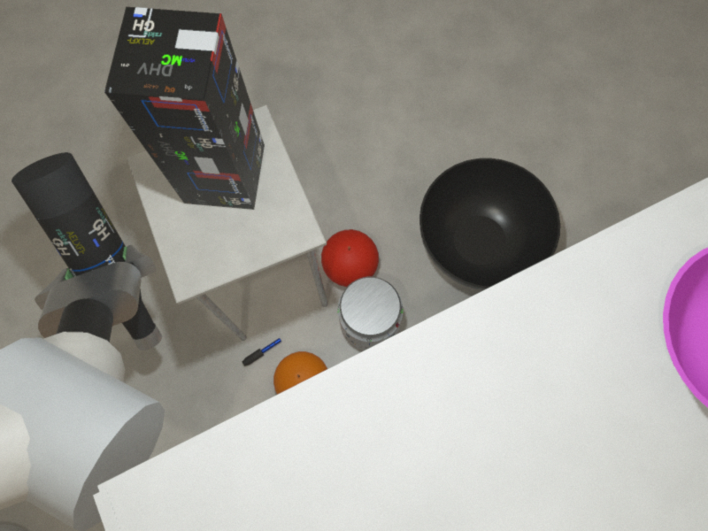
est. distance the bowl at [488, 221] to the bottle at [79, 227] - 53.9 cm
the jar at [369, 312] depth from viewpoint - 75.5 cm
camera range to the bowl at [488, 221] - 88.5 cm
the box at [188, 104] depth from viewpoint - 42.2 cm
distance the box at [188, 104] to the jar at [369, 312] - 39.5 cm
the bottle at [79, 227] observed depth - 60.5 cm
